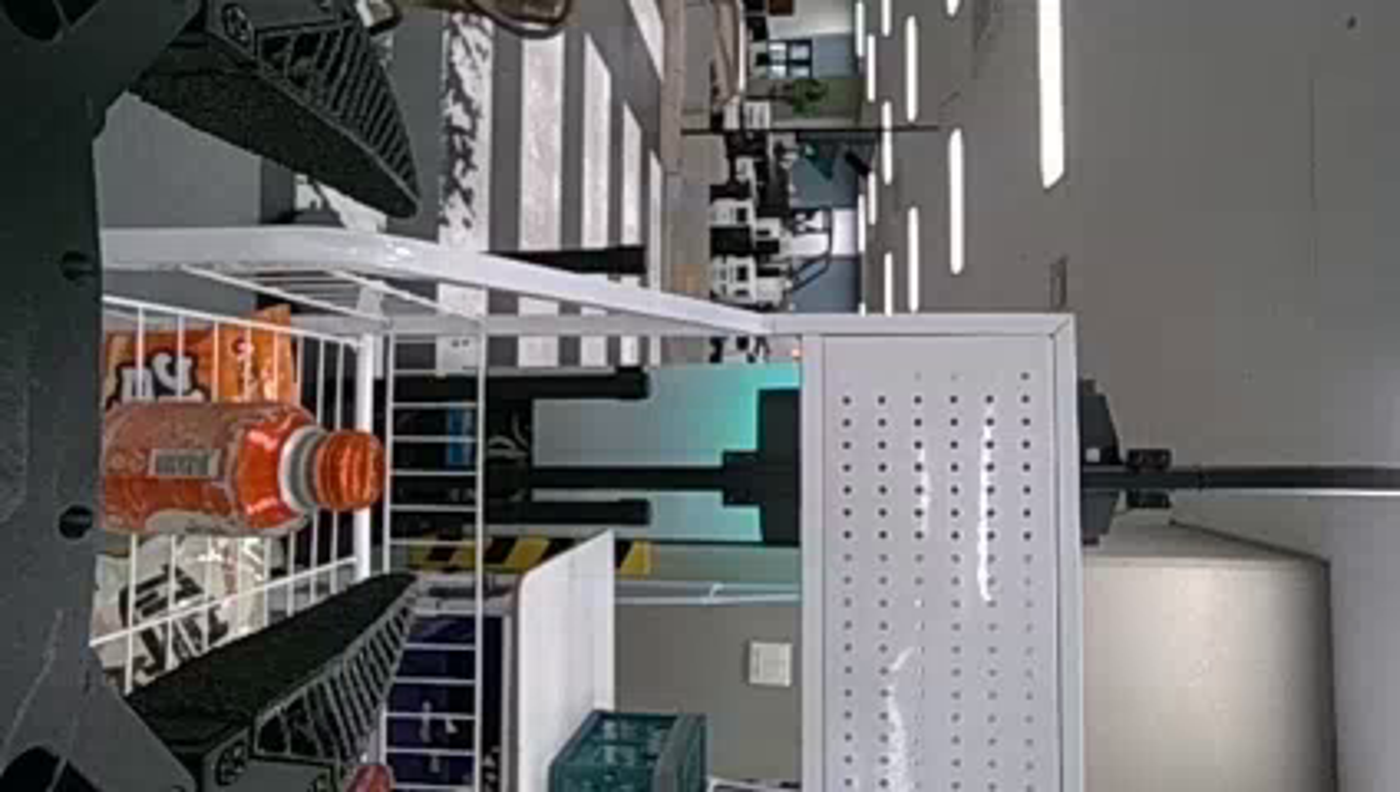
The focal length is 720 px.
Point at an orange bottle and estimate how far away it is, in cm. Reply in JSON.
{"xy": [216, 470], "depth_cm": 31.4}
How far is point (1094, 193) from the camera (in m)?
3.447
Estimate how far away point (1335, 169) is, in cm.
196.4
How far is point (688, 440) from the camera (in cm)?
219.6
